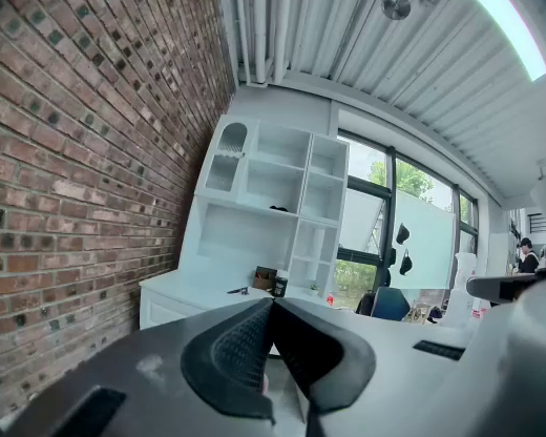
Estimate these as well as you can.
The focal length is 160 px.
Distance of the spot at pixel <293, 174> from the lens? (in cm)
110.8 centimetres

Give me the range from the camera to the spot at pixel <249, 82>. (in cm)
122.5 centimetres

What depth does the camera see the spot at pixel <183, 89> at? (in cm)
66.8 centimetres

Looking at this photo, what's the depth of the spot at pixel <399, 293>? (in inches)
50.4 inches

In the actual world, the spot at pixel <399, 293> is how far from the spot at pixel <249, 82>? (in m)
2.542 metres

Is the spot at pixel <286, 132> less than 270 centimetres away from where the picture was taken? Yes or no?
yes

